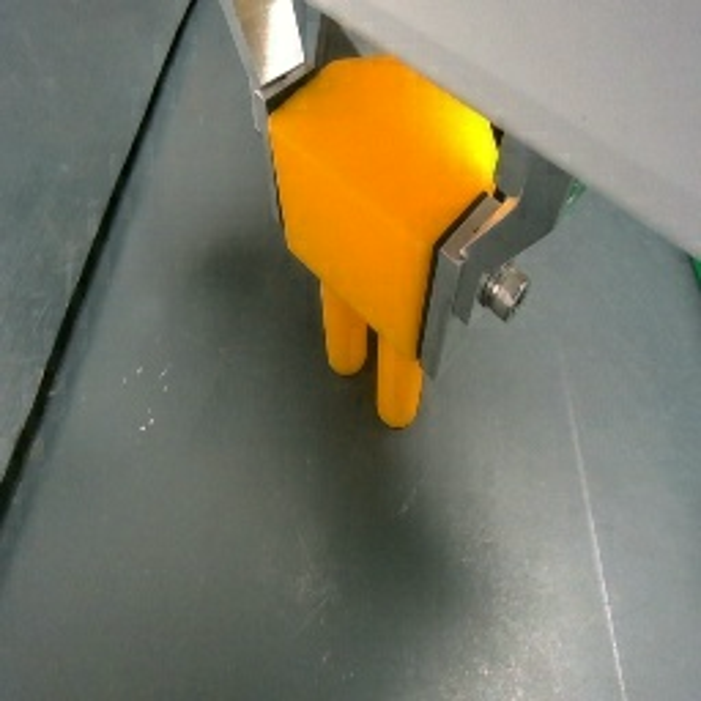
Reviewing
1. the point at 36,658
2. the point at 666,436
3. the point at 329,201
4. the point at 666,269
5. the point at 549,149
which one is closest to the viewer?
the point at 549,149

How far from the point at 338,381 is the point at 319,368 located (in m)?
0.011

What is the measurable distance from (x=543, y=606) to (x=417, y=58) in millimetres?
155

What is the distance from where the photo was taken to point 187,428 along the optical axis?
199 mm

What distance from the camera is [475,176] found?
4.96 inches

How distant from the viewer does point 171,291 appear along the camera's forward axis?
0.234 metres

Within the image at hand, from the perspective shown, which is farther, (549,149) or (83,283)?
(83,283)

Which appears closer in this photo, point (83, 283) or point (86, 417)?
point (86, 417)

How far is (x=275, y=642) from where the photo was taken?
0.160 meters

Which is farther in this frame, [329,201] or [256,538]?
[256,538]

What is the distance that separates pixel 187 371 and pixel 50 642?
9.8cm

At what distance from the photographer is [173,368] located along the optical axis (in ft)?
0.699

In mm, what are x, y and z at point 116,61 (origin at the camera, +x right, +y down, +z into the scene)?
(-150, -144, 281)

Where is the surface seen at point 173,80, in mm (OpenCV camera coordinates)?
(-127, -152, 319)

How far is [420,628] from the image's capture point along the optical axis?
16.0cm

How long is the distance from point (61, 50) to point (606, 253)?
32.8 centimetres

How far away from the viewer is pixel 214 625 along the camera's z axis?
164 mm

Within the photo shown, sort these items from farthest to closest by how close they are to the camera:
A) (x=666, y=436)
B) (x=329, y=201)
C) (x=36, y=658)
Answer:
(x=666, y=436), (x=36, y=658), (x=329, y=201)

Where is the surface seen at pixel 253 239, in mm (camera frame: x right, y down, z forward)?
(-52, -48, 247)

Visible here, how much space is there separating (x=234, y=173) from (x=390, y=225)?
0.593ft

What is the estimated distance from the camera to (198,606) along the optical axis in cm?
16.7

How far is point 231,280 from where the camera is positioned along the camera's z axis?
0.235m

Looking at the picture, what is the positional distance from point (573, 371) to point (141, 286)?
227 millimetres
